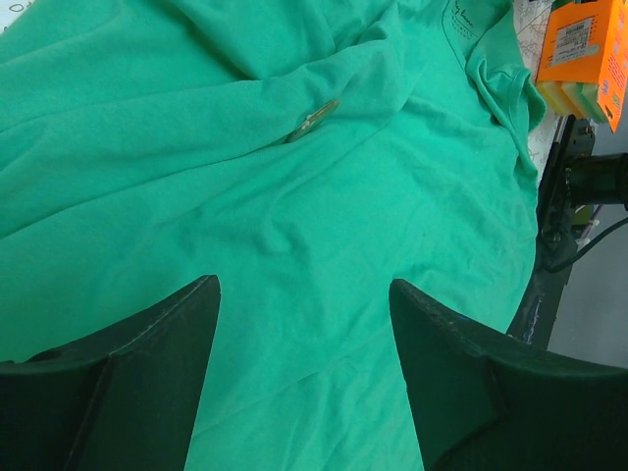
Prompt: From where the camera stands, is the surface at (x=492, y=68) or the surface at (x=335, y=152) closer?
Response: surface at (x=335, y=152)

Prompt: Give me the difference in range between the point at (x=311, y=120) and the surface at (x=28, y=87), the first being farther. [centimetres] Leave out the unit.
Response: 5.8

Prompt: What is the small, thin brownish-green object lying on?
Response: It is lying on the wrinkled green cloth.

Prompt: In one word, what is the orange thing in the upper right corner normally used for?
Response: Packaging

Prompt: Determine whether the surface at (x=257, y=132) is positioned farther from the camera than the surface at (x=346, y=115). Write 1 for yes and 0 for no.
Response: 0

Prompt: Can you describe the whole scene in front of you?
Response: A wrinkled green cloth that looks like a garment fills most of my view, with a small, thin brownish-green object lying on it. An orange box with a white label is in the upper right corner, near some dark equipment and a cable. The two dark fingers of my gripper reach in from the bottom.

